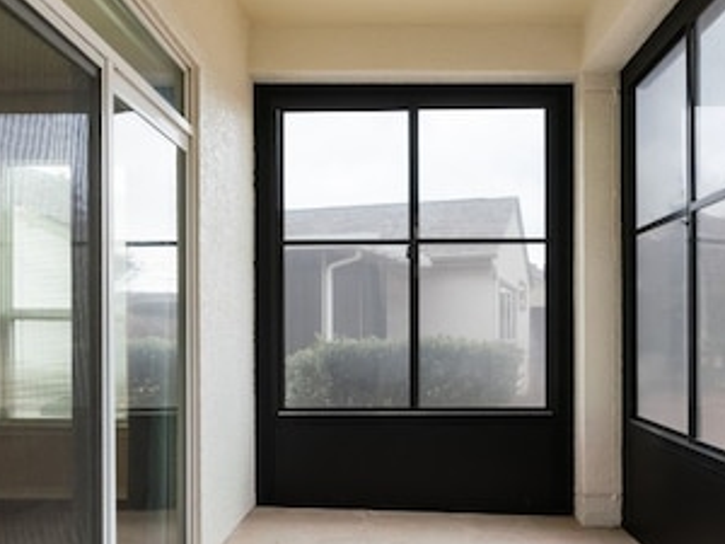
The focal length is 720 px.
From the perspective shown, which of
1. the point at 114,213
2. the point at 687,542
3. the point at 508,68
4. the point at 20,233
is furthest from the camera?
the point at 508,68

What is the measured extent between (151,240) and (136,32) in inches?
31.9

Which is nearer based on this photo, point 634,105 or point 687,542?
point 687,542

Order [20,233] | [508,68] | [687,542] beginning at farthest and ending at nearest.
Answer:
[508,68]
[687,542]
[20,233]

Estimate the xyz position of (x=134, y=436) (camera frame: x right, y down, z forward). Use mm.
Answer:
(-892, 650, 2814)

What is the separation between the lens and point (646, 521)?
3859 millimetres

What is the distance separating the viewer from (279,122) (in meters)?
4.89

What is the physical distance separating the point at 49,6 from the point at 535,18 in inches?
123

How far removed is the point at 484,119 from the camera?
484 centimetres

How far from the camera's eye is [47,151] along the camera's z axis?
218cm

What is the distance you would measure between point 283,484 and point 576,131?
2989 mm

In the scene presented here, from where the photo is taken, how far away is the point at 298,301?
482 centimetres

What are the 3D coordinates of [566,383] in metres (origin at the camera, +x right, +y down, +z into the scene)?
(1.35, 0.74, 4.62)

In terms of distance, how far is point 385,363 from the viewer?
188 inches

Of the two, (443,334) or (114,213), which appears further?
(443,334)

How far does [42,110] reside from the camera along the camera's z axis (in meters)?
2.17

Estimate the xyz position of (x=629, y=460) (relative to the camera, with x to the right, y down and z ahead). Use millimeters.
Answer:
(1613, 1140, 4190)

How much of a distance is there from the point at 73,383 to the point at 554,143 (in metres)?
3.49

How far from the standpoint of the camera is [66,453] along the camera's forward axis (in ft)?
7.35

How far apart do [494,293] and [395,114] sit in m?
1.36

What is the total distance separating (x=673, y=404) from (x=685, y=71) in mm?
1685

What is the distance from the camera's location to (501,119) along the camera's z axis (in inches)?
191

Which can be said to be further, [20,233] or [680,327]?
[680,327]
